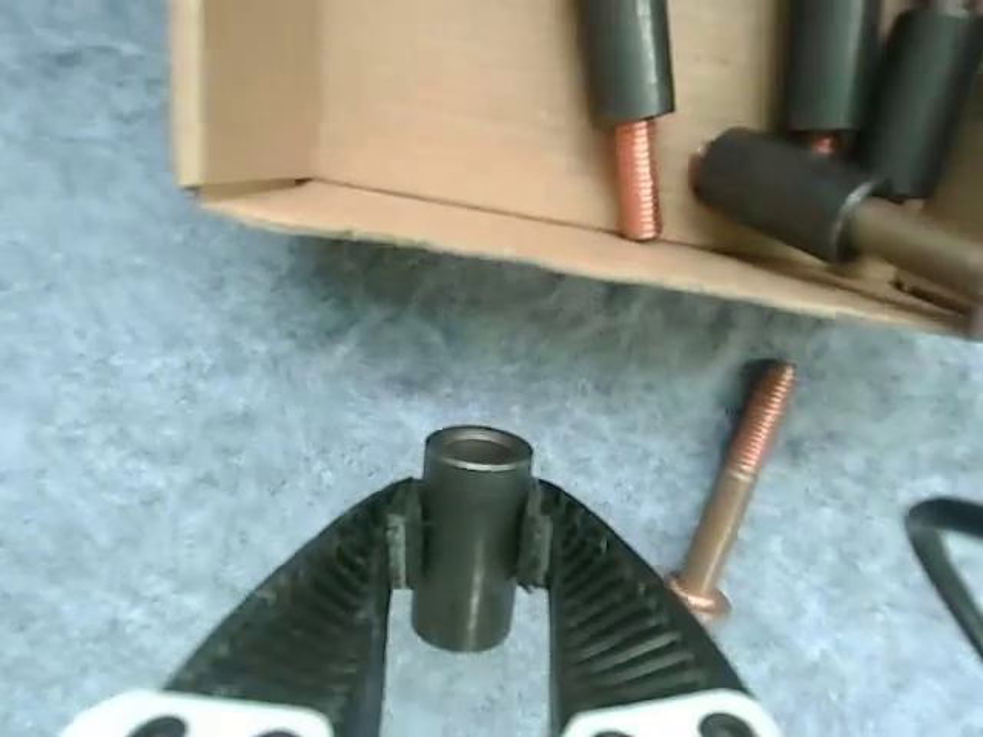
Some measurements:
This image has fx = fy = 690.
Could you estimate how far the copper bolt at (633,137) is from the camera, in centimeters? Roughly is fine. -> The copper bolt at (633,137) sits 14 centimeters from the camera.
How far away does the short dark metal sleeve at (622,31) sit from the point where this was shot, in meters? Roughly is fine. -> Seen from the camera, the short dark metal sleeve at (622,31) lies at a depth of 0.13 meters.
